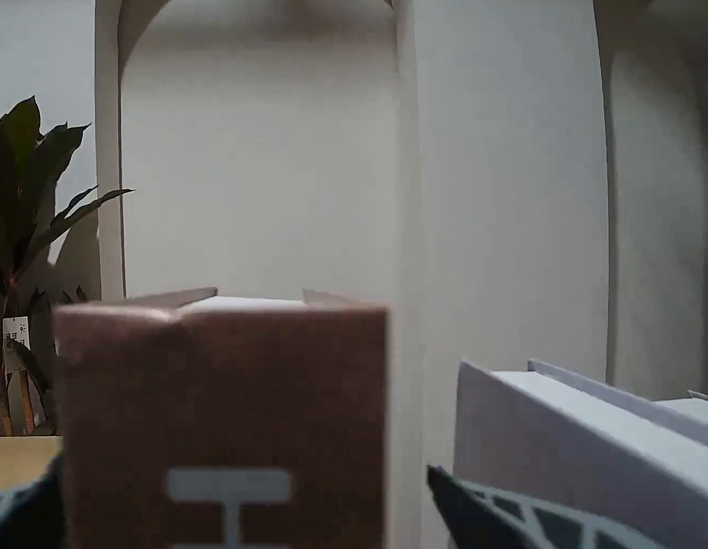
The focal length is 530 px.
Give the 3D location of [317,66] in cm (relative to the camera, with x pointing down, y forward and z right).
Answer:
(-58.5, 149.8, -9.5)

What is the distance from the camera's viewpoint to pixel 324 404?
77mm

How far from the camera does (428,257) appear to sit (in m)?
1.34

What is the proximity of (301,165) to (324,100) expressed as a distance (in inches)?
7.59

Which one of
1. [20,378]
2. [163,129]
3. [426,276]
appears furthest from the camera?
[163,129]

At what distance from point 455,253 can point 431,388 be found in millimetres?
341

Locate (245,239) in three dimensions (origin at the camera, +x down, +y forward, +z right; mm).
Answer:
(-102, 1463, -297)

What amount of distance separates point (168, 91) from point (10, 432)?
1.00m

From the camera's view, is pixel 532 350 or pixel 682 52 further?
pixel 682 52

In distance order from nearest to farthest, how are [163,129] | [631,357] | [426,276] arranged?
1. [426,276]
2. [163,129]
3. [631,357]

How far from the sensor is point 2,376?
1.06 m

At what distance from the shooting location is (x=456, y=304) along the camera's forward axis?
135.0 centimetres

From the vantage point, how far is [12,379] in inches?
43.03

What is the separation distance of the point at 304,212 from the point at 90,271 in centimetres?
59.7

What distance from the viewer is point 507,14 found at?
138.5 cm

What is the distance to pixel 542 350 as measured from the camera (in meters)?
1.38

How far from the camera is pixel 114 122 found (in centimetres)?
137.6

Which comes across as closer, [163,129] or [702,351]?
[163,129]

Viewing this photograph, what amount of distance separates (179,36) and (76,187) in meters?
0.55

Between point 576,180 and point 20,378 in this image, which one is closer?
point 20,378

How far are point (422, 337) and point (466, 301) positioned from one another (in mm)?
141

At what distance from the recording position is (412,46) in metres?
1.38

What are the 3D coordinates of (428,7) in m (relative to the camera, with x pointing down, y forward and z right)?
(-0.671, 1.357, 0.194)
